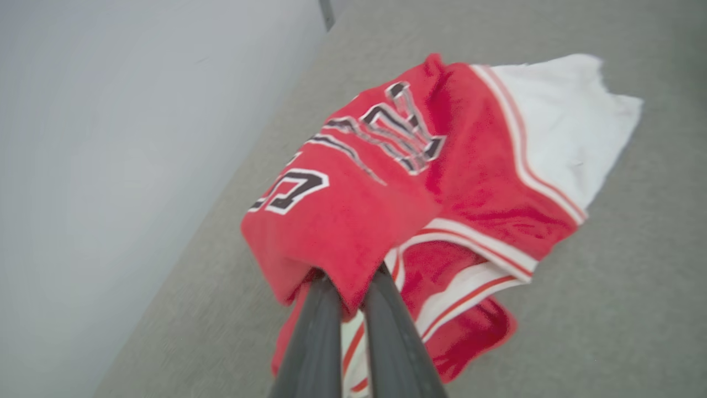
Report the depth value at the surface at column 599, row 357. Depth: 0.179 m.
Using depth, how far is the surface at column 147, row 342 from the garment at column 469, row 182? It's about 0.315 m.
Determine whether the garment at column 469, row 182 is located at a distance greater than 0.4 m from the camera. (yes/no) no
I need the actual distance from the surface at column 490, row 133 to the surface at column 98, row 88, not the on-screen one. About 0.358 m, straight-line.
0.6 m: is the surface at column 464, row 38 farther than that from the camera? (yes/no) no
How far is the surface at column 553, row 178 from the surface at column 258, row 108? It's about 0.397 m.
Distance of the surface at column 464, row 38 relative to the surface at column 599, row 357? Best guess: 0.341 m.
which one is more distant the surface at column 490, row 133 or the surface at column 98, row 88 The surface at column 98, row 88 sits farther back.
